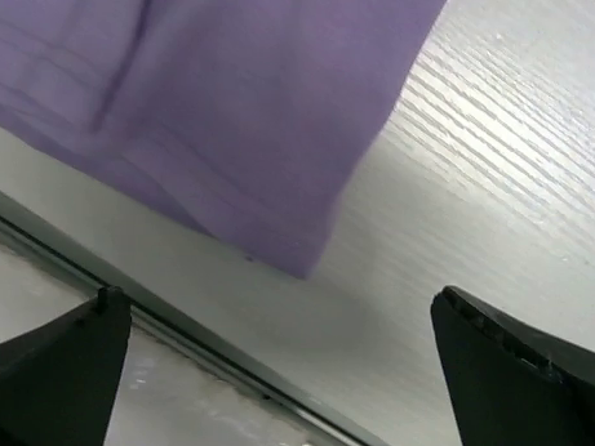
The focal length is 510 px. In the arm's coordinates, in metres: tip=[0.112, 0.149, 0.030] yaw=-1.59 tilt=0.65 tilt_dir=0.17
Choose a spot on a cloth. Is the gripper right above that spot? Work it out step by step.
Cloth: at (204, 56)
Where the gripper would land: (298, 252)
Offset right in the picture ≈ -0.033 m
Offset up in the picture ≈ 0.073 m
Picture right, in the arm's axes = (cos(yaw), sin(yaw)) = (cos(-1.59), sin(-1.59)) = (-0.019, -1.000)
Picture up, in the arm's axes = (-sin(yaw), cos(yaw)) = (1.000, -0.019)
Move = offset right × picture right + offset up × picture up = -0.033 × (-0.019, -1.000) + 0.073 × (1.000, -0.019) = (0.074, 0.032) m
Goal = tip + move = (0.112, 0.149) + (0.074, 0.032) = (0.186, 0.181) m
Length of the move = √(0.074² + 0.032²) = 0.081 m
Lined up (within 0.02 m)? 0.081 ≥ 0.02, so no
